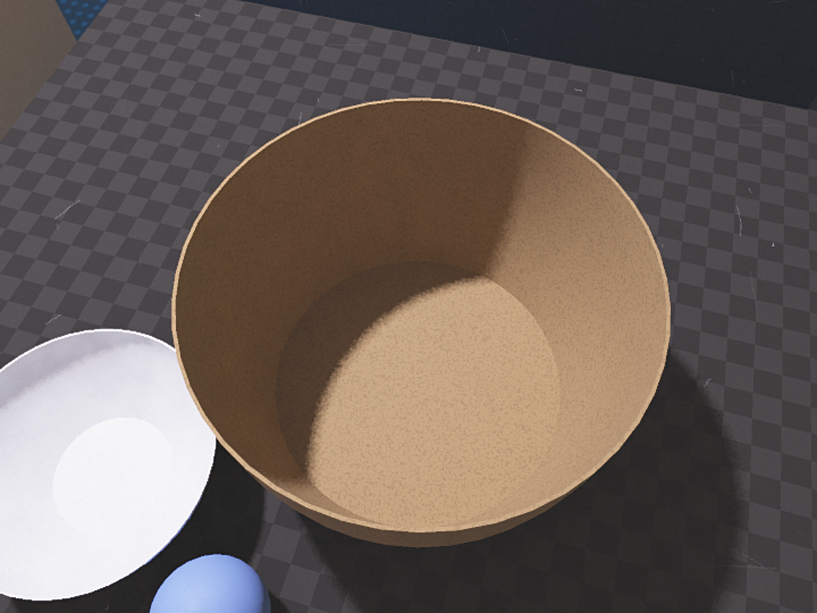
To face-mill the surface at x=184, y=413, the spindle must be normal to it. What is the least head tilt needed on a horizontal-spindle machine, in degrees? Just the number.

44

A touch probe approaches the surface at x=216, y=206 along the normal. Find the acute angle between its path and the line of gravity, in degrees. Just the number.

88

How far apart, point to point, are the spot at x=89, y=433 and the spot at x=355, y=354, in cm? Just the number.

19.2

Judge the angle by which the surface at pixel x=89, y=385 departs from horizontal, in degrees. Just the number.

46

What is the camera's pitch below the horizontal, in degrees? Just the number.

61

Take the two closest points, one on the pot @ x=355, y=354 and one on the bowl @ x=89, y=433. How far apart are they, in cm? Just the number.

1.2

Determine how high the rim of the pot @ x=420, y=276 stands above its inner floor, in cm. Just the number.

14.5

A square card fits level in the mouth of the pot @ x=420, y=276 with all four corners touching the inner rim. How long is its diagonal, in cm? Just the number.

25.6

